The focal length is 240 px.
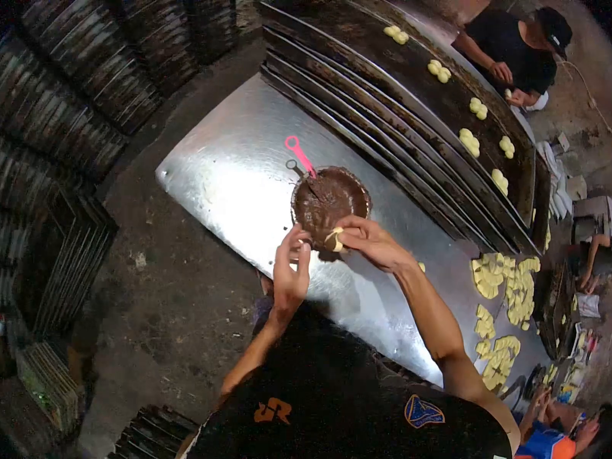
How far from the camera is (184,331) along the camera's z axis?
1228mm

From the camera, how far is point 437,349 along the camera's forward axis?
0.35 m

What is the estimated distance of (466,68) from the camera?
453 millimetres

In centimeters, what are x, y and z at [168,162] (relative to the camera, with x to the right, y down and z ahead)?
(-36.7, -18.1, 53.4)

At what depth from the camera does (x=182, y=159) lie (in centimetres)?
54.2

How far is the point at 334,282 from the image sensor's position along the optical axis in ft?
1.82

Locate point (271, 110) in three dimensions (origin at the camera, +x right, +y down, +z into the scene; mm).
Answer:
(-96, -333, 594)

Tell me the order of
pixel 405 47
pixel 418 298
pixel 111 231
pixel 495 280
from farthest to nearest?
pixel 111 231 > pixel 495 280 > pixel 405 47 > pixel 418 298

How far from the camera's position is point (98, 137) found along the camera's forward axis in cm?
95.9

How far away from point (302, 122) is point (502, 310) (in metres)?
0.99

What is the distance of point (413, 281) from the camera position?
0.38 meters

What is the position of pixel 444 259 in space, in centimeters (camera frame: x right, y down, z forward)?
(41.9, 9.0, 62.1)

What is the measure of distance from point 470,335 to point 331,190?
693 millimetres

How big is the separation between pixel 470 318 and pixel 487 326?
11.9 cm

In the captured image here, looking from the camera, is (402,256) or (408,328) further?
(408,328)

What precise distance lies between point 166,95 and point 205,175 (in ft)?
4.61

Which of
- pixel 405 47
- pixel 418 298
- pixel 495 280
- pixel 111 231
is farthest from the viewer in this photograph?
pixel 111 231

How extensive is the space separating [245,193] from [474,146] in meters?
0.56

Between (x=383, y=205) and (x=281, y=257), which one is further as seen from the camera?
(x=383, y=205)

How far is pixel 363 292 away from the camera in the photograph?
0.57 m

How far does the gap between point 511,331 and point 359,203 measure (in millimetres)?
893

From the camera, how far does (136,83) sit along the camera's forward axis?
3.414 ft
